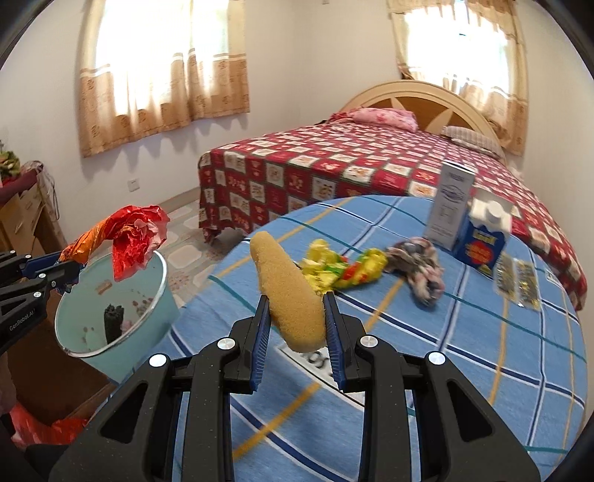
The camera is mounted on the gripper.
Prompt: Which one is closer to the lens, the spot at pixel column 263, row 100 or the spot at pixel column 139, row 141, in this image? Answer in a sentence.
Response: The nearer one is the spot at pixel column 139, row 141.

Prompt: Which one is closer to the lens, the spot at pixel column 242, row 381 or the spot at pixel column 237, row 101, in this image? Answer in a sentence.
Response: The nearer one is the spot at pixel column 242, row 381.

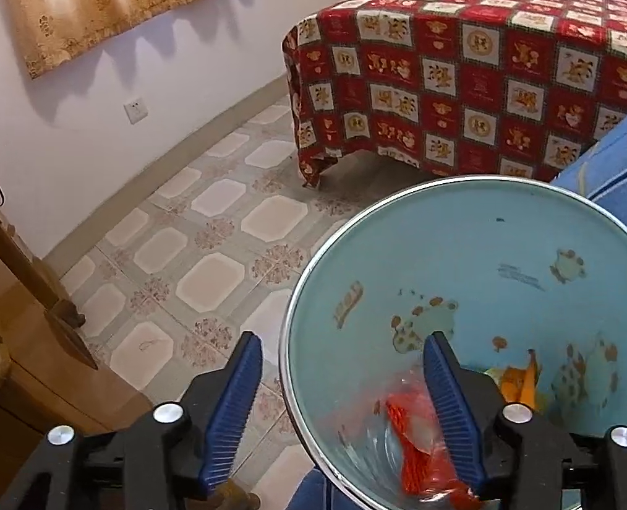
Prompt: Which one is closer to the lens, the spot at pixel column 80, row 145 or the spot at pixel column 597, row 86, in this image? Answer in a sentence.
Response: The nearer one is the spot at pixel column 597, row 86.

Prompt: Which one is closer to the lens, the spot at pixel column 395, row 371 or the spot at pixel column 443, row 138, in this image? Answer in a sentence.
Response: The nearer one is the spot at pixel column 395, row 371.

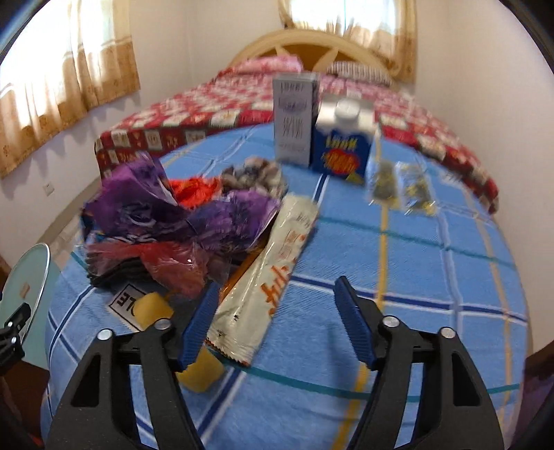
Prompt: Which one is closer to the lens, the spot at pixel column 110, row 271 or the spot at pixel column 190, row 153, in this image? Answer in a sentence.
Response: The nearer one is the spot at pixel column 110, row 271.

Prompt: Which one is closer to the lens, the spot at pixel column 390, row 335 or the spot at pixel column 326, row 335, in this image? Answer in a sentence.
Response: The nearer one is the spot at pixel column 390, row 335.

